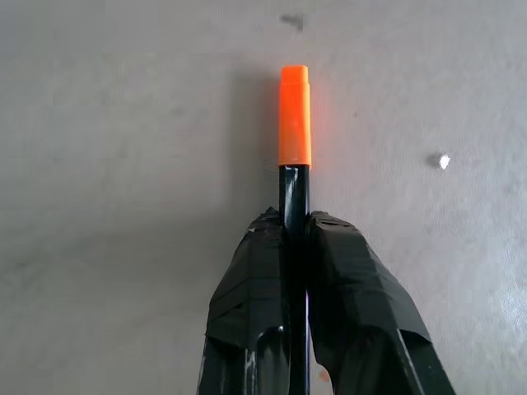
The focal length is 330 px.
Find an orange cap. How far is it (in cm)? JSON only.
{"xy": [294, 140], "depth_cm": 10.2}
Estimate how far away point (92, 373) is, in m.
0.094
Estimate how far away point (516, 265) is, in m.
0.119
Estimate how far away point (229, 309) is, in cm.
6.1
